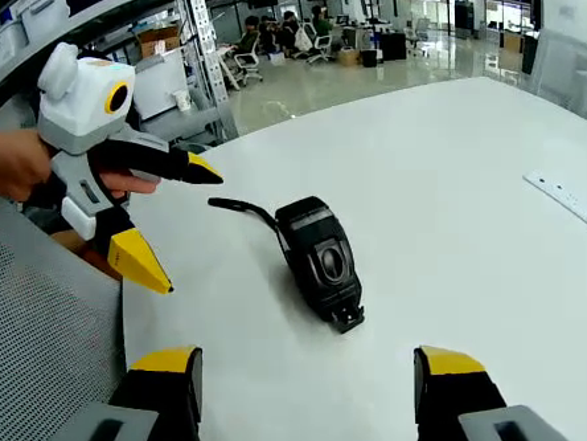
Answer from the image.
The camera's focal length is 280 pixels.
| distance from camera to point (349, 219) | 33 cm |
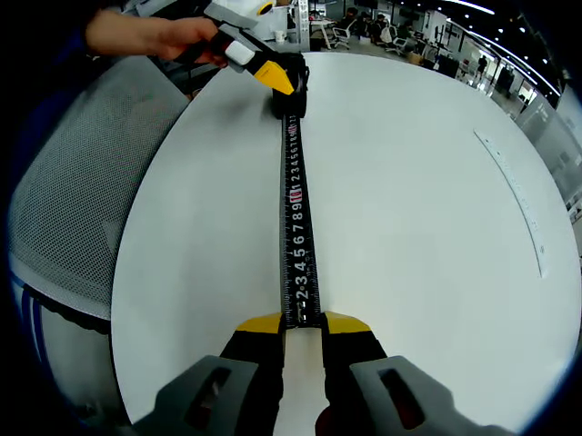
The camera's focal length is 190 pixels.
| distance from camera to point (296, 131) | 20 cm |
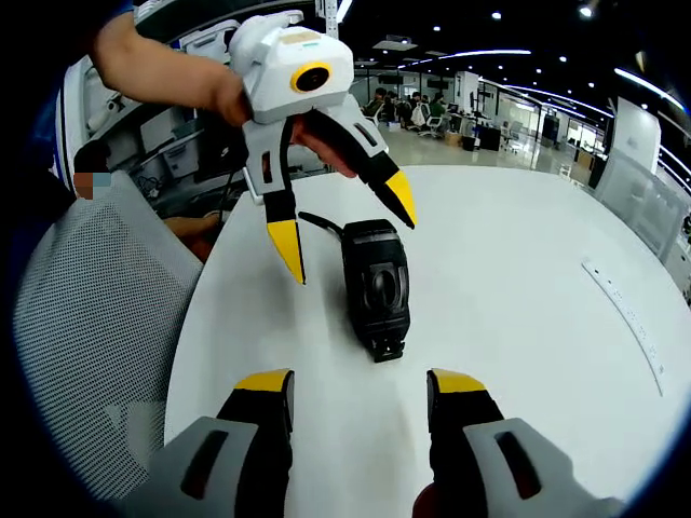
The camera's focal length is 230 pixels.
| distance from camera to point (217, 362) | 17 cm |
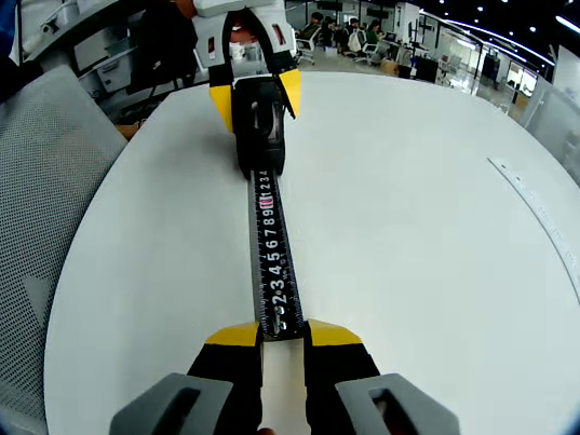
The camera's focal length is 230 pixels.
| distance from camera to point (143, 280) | 14 cm |
